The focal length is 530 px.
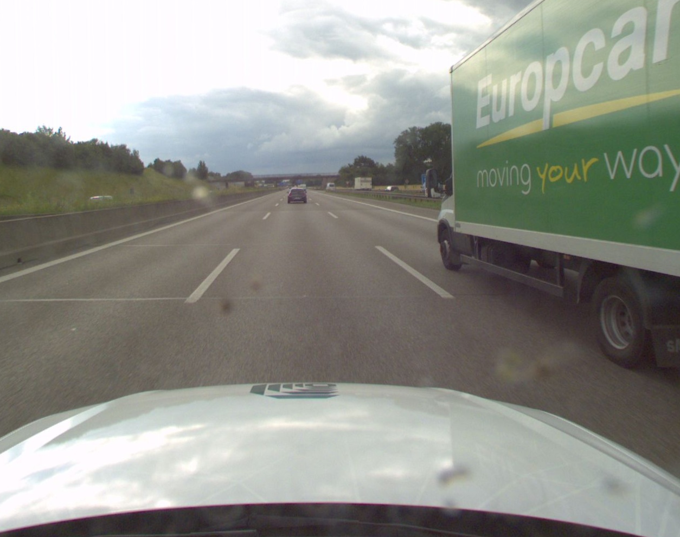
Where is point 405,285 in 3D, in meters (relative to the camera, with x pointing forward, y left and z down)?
(8.21, -0.95, 0.20)

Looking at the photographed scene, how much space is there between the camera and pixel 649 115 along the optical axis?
148 inches

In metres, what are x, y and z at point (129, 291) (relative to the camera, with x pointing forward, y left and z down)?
(7.66, 3.14, 0.32)

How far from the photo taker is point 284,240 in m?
14.7

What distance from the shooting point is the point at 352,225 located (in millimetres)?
20095

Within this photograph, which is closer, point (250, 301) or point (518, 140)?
point (518, 140)

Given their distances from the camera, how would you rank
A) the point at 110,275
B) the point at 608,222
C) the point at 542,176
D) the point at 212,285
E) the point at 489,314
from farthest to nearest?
the point at 110,275 → the point at 212,285 → the point at 489,314 → the point at 542,176 → the point at 608,222

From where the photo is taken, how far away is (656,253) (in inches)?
153

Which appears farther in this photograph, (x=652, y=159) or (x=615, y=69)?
(x=615, y=69)

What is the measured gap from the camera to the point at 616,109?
412cm

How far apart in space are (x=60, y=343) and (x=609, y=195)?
5.13m

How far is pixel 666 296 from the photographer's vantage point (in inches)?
163

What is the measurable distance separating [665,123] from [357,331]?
328 cm

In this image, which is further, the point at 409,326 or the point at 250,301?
the point at 250,301

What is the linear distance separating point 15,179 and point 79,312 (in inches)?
2897

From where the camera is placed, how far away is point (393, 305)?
6.86 meters

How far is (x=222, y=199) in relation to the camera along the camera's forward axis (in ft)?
137

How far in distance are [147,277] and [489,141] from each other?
231 inches

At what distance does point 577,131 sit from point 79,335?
5.17 m

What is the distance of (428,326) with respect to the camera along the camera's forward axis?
19.6ft

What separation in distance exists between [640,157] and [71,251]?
12.4 meters

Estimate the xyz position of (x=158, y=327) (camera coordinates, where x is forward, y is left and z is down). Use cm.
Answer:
(573, 201, 62)

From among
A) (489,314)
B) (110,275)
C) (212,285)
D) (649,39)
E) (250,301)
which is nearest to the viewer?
(649,39)
